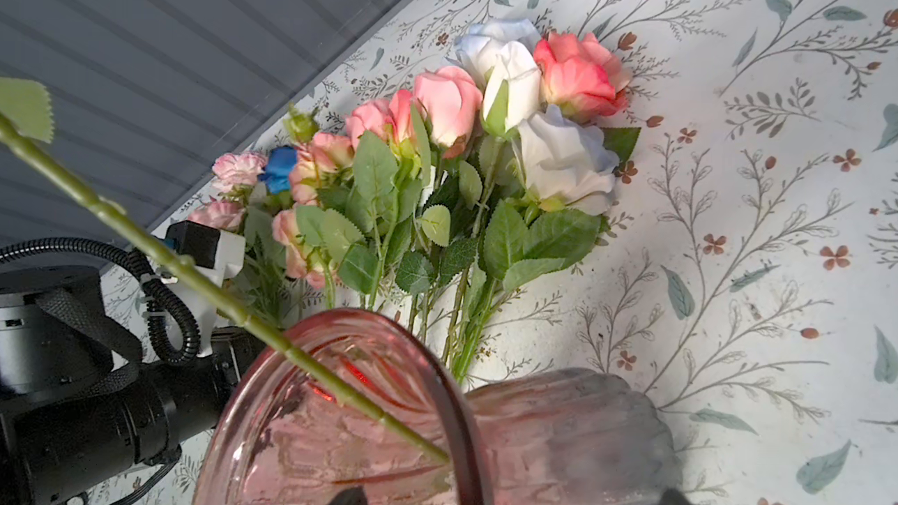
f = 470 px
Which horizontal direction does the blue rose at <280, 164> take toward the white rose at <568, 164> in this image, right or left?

right

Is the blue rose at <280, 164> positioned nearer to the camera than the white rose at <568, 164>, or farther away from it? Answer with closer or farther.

farther

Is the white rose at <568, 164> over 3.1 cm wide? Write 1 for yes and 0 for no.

1

